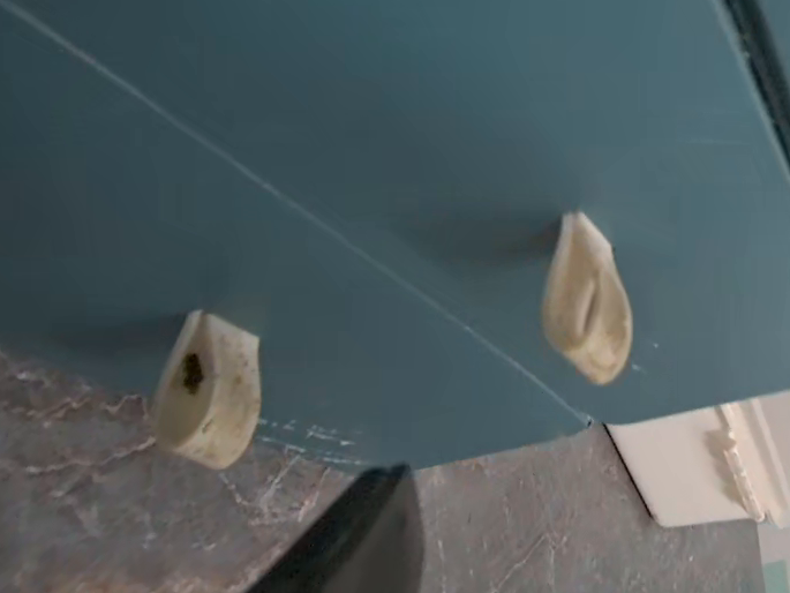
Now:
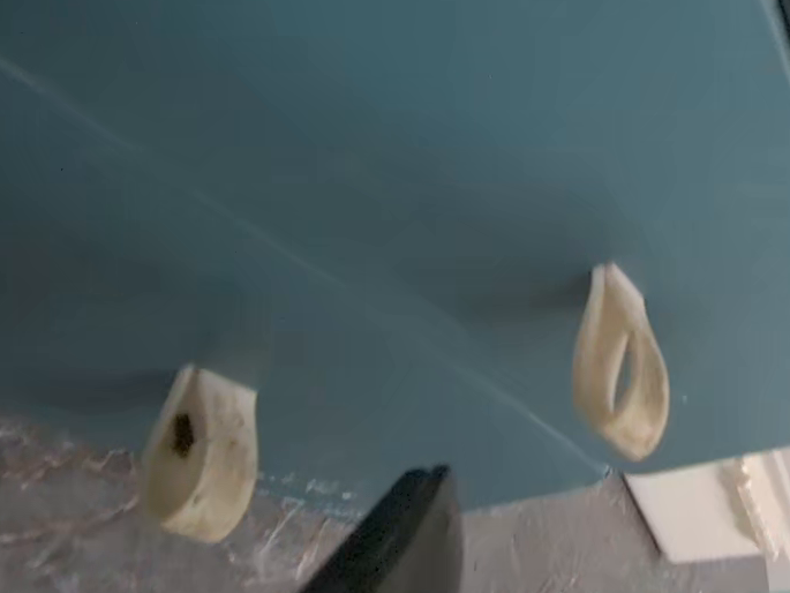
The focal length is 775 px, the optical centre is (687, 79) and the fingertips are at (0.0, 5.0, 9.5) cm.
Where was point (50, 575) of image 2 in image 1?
[71, 504]
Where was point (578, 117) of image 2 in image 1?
[530, 65]
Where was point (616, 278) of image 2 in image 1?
[583, 225]
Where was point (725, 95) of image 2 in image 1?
[659, 45]
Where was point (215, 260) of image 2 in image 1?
[215, 204]
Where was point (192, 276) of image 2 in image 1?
[199, 223]
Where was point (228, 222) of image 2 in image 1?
[226, 167]
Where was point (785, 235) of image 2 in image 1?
[733, 185]
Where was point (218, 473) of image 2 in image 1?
[225, 406]
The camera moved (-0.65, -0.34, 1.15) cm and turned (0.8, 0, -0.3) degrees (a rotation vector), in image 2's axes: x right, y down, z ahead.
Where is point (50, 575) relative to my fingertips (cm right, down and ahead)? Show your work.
Same point in image 1: (71, 504)
Lens distortion: small
Corrected for the turn = (71, 504) rotated by (-0.8, 0, 0.3) degrees = (64, 515)
Shift in y = 515 - 575 = -60 px
Pixels from centre = 515 - 79 = 436 px
Depth = (focal length * move down - pixels from centre * move ahead) / shift = (775 * (-0.34) - 436 * 1.15) / (-60) = (-263.5 - 501.4) / (-60) = -764.9 / (-60) = 12.7 cm
Right of the camera ≈ -10.5 cm
Down from the camera ≈ 7.6 cm
Offset = (right, down, depth) - fingertips = (-10.5, 7.6, 12.7) - (0.0, 5.0, 9.5) = (-10.5, 2.6, 3.2) cm
Would closing now pinch that exact spot? no
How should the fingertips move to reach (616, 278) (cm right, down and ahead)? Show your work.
Same point in image 1: (583, 225)
Lens distortion: small
Corrected for the turn = (583, 225) rotated by (-0.8, 0, 0.3) degrees = (582, 236)
Shift in y = 236 - 278 = -42 px
Pixels from centre = 236 - 79 = 157 px
Depth = (focal length * move down - pixels from centre * move ahead) / shift = (775 * (-0.34) - 157 * 1.15) / (-42) = (-263.5 - 180.55) / (-42) = -444.05 / (-42) = 10.6 cm
Right of the camera = (x - centre x) * depth / focal length = (616 - 687) * 10.6 / 775 = -1.0 cm
Down from the camera = (y - centre y) * depth / focal length = (278 - 79) * 10.6 / 775 = 2.7 cm
Offset = (right, down, depth) - fingertips = (-1.0, 2.7, 10.6) - (0.0, 5.0, 9.5) = (-1.0, -2.3, 1.1) cm
Would closing now pinch that exact spot? no
